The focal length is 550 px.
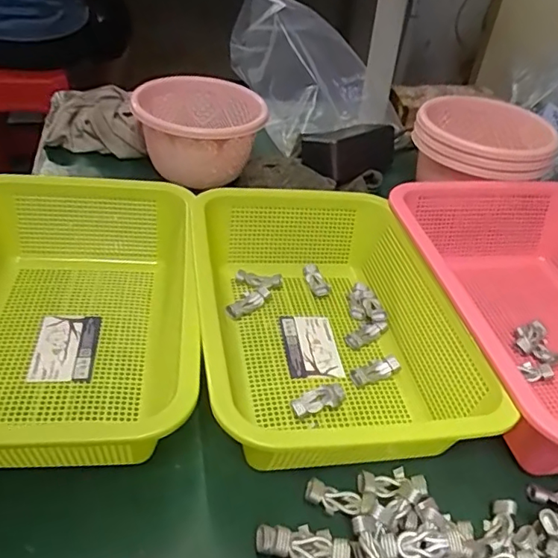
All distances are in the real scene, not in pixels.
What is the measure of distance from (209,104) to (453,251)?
331 millimetres

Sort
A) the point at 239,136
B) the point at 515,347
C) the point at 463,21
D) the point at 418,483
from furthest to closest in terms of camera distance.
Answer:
the point at 463,21 → the point at 239,136 → the point at 515,347 → the point at 418,483

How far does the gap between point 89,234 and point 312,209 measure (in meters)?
0.20

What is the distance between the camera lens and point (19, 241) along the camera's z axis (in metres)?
0.47

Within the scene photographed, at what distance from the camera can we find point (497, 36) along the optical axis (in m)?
2.21

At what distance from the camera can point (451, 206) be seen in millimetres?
539

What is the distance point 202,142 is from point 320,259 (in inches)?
6.83

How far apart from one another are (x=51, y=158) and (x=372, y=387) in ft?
1.49

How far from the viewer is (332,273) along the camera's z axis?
53.0 centimetres

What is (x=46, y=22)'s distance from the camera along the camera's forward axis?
123.1 centimetres

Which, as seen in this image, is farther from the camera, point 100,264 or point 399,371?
point 100,264

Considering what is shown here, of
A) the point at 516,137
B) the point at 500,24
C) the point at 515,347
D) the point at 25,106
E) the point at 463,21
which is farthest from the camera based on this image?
the point at 463,21

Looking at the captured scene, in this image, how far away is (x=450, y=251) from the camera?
55.8 centimetres

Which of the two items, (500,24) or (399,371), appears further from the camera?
(500,24)

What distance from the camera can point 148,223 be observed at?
19.31 inches

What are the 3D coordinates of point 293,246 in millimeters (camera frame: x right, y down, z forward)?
(14, -31, 518)

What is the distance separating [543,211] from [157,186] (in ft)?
1.27

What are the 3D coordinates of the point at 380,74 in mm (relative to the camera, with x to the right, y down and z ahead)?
(139, -279, 745)

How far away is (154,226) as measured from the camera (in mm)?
493

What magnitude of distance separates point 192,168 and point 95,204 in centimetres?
16.4

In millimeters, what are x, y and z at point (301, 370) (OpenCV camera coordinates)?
(18, 71, 426)

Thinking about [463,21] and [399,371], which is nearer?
[399,371]

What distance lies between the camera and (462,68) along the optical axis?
102.66 inches
